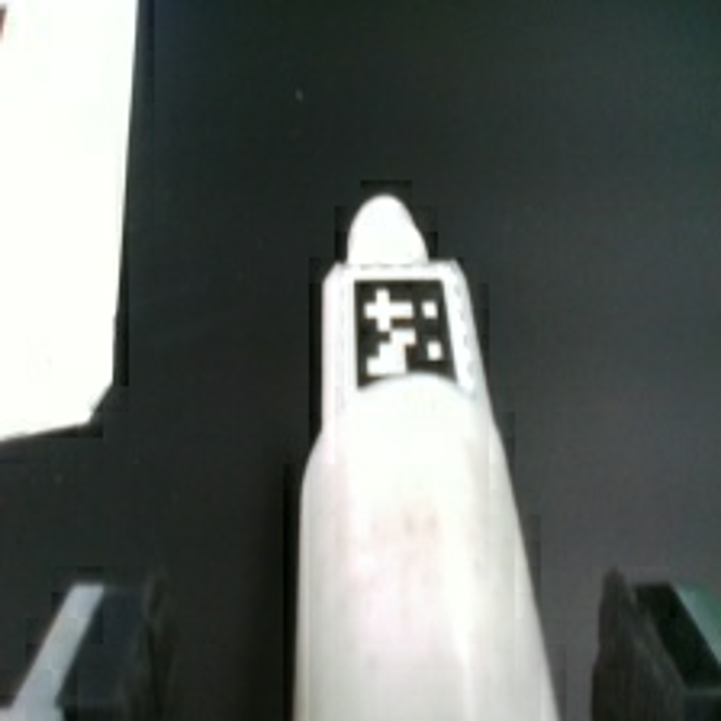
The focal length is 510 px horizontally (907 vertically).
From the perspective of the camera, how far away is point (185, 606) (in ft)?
0.380

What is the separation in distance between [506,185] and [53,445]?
14.1 centimetres

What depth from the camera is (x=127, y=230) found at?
0.515 ft

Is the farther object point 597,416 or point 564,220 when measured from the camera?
point 564,220

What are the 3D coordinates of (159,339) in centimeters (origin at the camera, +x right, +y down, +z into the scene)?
(-5.8, -0.2, 14.3)

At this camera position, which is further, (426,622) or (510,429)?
(510,429)

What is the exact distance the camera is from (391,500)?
0.078 m

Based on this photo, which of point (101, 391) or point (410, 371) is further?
point (101, 391)

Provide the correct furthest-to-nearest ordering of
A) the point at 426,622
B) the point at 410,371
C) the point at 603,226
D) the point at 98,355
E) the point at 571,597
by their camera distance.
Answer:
the point at 603,226, the point at 98,355, the point at 571,597, the point at 410,371, the point at 426,622

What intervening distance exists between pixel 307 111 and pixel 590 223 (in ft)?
0.322

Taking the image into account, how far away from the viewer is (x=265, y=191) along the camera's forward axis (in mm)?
166

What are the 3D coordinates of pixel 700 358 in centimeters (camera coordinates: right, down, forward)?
(9.6, 0.1, 14.6)

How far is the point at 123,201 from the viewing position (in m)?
0.161

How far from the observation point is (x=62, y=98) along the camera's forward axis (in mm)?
177

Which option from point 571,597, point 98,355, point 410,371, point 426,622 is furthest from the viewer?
point 98,355

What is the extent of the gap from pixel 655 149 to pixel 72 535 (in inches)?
7.56

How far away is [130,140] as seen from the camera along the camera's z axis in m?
0.172

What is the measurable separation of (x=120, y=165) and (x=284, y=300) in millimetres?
64

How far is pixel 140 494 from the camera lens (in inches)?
4.94

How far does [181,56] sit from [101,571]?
4.53 inches

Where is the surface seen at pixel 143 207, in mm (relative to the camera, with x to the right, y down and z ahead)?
(-70, -26, 161)

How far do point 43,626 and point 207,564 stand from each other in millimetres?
36

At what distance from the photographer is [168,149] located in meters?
0.171
